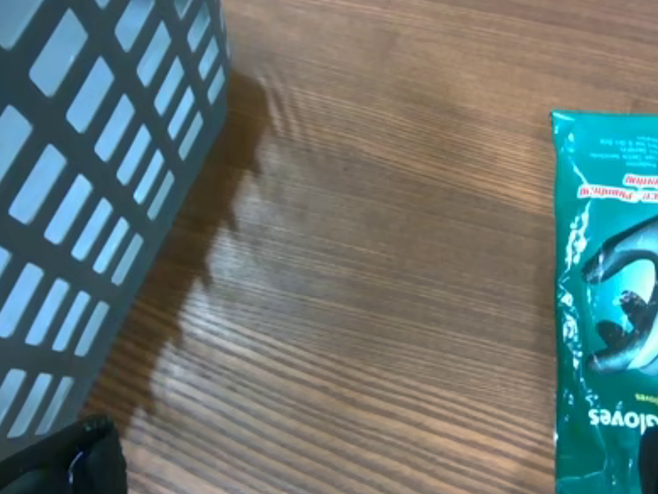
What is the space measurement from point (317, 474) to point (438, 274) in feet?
0.416

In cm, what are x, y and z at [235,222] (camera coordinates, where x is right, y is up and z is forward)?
(-5.5, 1.5, 33.8)

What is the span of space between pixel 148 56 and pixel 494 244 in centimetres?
20.6

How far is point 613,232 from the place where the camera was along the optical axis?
29.4 cm

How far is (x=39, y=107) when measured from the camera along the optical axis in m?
0.180

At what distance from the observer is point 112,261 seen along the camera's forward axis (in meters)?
0.262

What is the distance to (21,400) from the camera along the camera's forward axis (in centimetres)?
23.0

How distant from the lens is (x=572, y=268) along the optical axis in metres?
0.295

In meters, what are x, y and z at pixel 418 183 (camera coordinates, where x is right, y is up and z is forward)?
(0.056, 0.039, 0.336)

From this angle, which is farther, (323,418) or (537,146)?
(537,146)

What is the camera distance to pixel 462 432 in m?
0.285

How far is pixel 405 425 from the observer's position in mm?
289

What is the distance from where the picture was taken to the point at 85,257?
237mm

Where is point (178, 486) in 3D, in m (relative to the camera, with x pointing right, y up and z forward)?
(-0.077, -0.124, 0.292)

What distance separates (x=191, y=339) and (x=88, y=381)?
5.4 centimetres

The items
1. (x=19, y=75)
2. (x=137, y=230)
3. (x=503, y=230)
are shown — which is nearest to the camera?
(x=19, y=75)

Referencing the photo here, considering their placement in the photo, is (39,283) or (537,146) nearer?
(39,283)

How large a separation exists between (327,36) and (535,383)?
262 millimetres

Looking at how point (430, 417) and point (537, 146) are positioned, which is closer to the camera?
point (430, 417)

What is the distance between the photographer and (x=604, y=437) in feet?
0.858

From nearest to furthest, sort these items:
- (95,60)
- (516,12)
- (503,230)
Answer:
(95,60) < (503,230) < (516,12)

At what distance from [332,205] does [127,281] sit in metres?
0.121

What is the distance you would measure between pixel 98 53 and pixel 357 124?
18.4 centimetres
